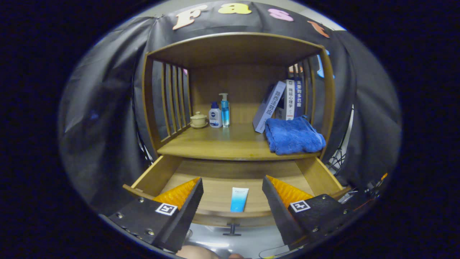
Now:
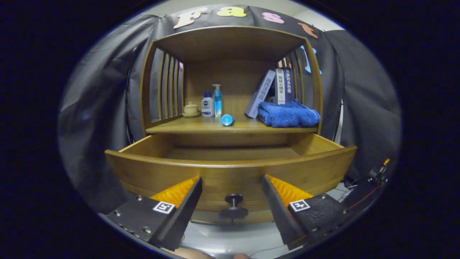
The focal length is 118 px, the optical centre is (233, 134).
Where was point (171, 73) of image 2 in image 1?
[174, 82]
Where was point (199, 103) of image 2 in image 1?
[207, 113]
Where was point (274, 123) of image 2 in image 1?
[277, 152]
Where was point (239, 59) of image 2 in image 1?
[247, 63]
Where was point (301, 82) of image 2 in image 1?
[313, 98]
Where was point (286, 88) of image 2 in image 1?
[296, 102]
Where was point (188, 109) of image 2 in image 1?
[195, 121]
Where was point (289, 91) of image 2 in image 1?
[298, 105]
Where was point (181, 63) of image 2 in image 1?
[185, 69]
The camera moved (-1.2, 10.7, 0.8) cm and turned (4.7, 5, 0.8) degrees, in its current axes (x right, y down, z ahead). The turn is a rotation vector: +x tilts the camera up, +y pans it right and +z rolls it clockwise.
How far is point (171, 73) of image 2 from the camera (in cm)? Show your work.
Same point in image 1: (174, 82)
Lens distortion: too large to triangulate
Estimated depth ~ 41.5 cm
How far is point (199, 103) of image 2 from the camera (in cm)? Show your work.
Same point in image 1: (207, 113)
Lens distortion: too large to triangulate
Estimated depth ~ 61.6 cm
